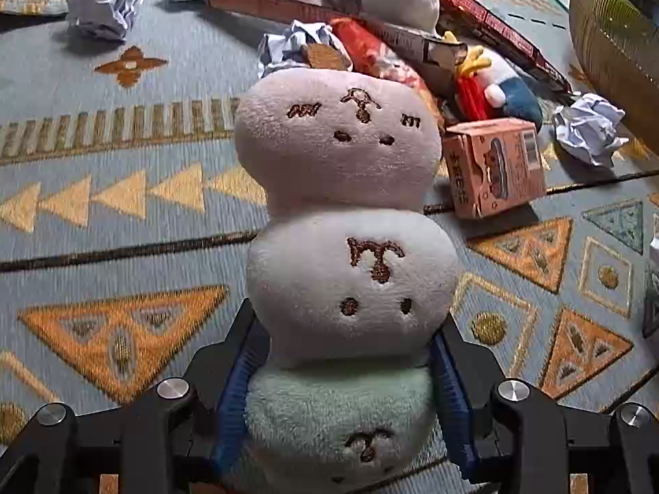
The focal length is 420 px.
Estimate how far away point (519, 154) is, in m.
0.206
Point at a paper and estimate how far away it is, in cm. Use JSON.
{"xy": [583, 125], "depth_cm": 24.6}
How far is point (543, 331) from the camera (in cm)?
18.0
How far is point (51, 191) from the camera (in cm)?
16.1
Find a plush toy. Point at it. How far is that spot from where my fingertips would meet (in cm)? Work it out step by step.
Where the fingertips would meet: pixel (339, 309), depth ≈ 13.1 cm
Plush toy: pixel (351, 276), depth ≈ 8.5 cm
Ahead = object depth - fingertip depth = 8.5 - 13.1 = -4.6 cm
Right of the fingertips ≈ 0.2 cm
Down from the fingertips ≈ -1.9 cm
Straight-line distance = √(ahead² + right² + down²) = √((-4.6)² + 0.2² + (-1.9)²) = 5.0 cm
